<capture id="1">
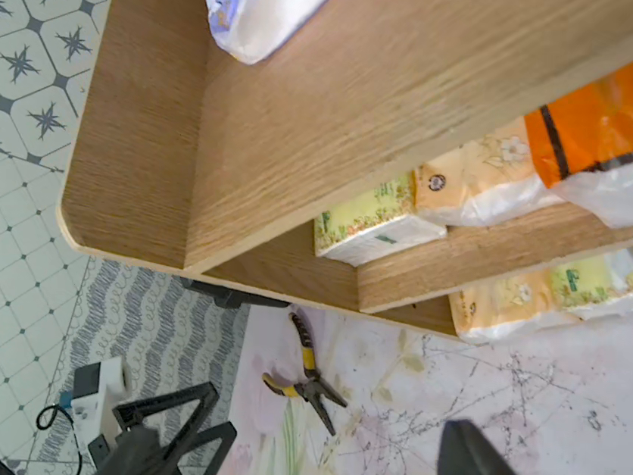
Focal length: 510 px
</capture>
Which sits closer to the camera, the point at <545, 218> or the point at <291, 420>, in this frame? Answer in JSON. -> {"estimate": "point at <545, 218>"}
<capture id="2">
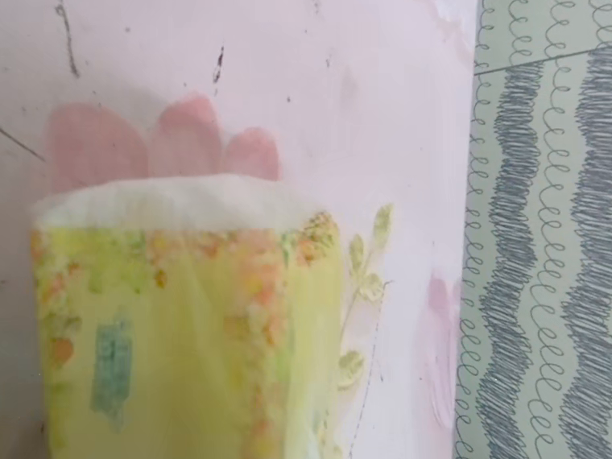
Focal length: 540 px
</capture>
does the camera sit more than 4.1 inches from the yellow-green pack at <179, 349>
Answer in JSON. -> {"estimate": false}
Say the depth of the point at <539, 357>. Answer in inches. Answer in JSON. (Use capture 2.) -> {"estimate_in": 16.7}
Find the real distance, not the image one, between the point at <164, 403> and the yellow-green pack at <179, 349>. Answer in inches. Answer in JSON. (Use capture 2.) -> {"estimate_in": 0.3}
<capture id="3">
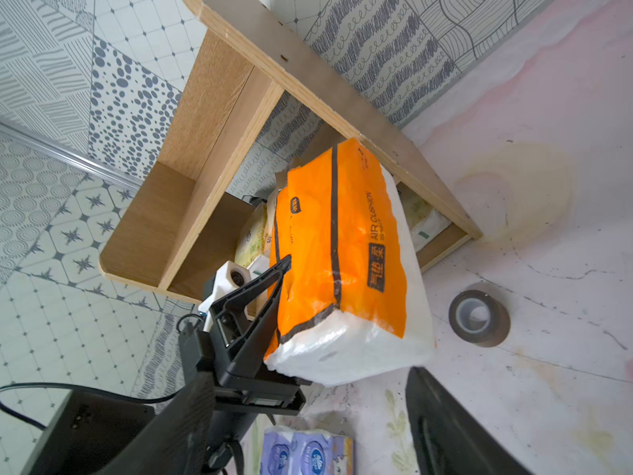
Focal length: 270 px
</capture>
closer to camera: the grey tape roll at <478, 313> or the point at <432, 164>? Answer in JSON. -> {"estimate": "grey tape roll at <478, 313>"}
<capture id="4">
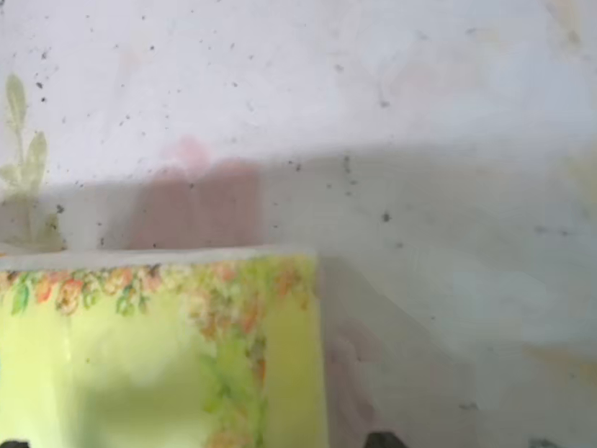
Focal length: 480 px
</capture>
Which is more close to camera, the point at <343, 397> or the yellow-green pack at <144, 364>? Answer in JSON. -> {"estimate": "yellow-green pack at <144, 364>"}
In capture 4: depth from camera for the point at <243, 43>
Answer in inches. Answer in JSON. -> {"estimate_in": 5.7}
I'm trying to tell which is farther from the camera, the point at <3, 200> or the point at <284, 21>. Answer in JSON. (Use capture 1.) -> {"estimate": "point at <3, 200>"}
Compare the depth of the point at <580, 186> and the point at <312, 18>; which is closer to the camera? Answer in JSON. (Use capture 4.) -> {"estimate": "point at <580, 186>"}
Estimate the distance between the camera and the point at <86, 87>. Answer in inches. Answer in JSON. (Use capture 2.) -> {"estimate_in": 5.5}
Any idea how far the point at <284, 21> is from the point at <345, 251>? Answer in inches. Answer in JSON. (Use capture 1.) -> {"estimate_in": 6.9}
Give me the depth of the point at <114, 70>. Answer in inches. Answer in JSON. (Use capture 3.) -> {"estimate_in": 22.1}
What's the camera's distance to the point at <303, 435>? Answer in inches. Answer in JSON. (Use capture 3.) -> {"estimate_in": 16.6}
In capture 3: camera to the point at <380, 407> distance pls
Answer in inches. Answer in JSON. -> {"estimate_in": 15.6}
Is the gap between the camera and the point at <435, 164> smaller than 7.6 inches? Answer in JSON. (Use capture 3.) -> {"estimate": false}
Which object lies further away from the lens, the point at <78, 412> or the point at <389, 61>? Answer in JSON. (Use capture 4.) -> {"estimate": "point at <389, 61>"}
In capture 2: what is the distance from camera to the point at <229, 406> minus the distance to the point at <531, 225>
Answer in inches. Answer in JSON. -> {"estimate_in": -14.3}
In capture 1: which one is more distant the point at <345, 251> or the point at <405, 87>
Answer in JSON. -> {"estimate": "point at <345, 251>"}
